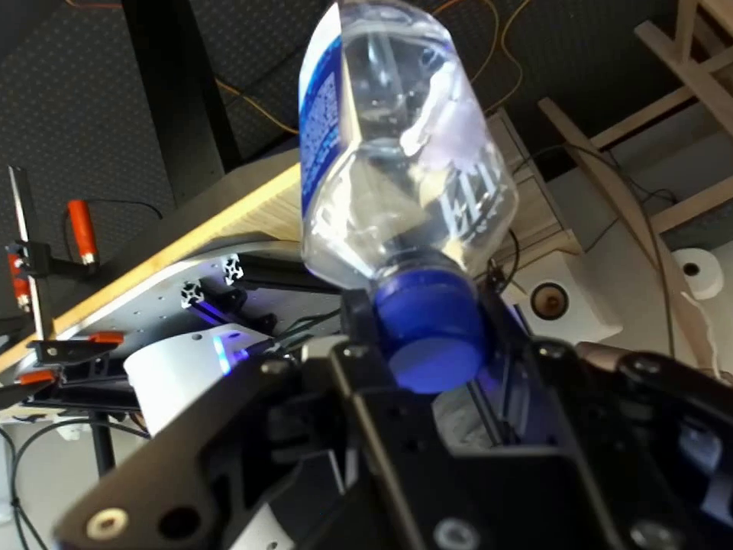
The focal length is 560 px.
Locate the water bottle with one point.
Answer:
(404,145)

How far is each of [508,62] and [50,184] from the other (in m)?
1.366

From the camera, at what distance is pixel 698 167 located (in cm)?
194.9

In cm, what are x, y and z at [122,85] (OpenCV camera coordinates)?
(-55.8, -43.4, 124.4)

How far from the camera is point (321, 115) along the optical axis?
199 millimetres

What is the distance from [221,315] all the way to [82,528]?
0.590m

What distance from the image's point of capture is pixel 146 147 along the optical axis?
4.773 ft

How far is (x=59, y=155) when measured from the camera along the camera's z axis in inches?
53.60

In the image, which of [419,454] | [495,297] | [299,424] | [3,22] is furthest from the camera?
[3,22]

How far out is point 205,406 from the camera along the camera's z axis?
10.4 cm

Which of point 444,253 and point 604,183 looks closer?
point 444,253

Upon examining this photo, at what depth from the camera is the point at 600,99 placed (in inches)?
83.93

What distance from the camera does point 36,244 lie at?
0.619m

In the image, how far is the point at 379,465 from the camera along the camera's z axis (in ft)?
0.281

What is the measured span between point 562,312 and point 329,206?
1.774 meters

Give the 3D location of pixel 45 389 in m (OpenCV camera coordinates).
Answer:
(-0.418, 0.149, 0.700)

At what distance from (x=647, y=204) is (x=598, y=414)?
7.030 ft

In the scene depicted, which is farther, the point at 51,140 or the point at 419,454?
the point at 51,140
